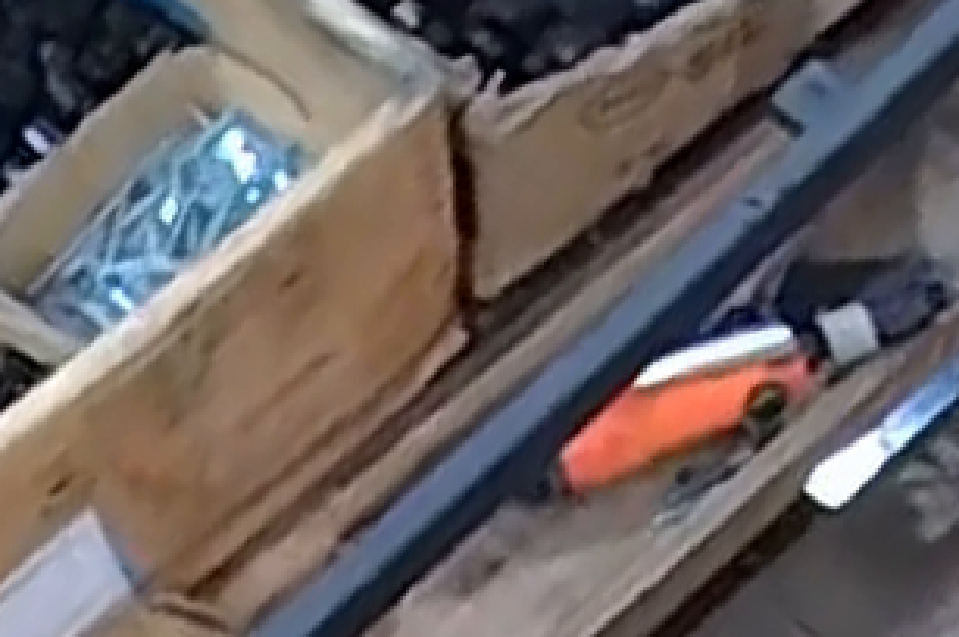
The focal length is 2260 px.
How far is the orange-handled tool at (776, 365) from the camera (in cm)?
101.1
